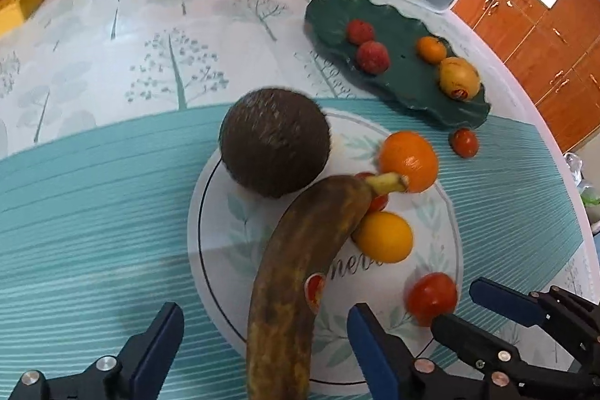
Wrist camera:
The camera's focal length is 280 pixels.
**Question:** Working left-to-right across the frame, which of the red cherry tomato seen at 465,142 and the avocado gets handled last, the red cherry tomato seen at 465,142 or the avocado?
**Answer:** the red cherry tomato

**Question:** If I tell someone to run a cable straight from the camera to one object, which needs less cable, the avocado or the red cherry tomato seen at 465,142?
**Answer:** the avocado

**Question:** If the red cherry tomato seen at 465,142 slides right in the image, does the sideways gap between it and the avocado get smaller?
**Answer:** no

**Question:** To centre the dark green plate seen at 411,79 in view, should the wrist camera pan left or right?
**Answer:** right

